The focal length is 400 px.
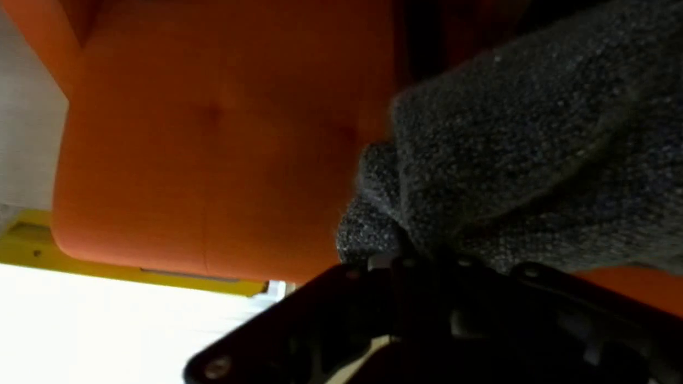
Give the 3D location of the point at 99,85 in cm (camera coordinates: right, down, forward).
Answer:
(-29.7, -13.1, 49.9)

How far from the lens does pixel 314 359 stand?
0.104 meters

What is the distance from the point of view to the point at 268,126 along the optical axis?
51.5 cm

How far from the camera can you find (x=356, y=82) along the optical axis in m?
0.540

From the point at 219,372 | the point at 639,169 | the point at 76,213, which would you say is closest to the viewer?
the point at 219,372

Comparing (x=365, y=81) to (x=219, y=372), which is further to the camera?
(x=365, y=81)

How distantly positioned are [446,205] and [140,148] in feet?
1.487

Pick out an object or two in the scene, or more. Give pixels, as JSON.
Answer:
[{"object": "blanket", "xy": [527, 138]}]

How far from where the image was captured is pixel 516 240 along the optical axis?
0.482ft

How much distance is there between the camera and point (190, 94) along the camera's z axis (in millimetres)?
509

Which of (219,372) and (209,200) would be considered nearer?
(219,372)

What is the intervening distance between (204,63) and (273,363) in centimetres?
50.4

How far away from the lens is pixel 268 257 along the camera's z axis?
0.509 metres

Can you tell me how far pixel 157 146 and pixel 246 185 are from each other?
0.117m

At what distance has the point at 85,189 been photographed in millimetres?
479

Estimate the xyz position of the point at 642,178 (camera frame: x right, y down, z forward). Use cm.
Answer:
(9.8, -0.4, 13.1)

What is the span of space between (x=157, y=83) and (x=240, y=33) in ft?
0.410

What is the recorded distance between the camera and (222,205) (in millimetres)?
492
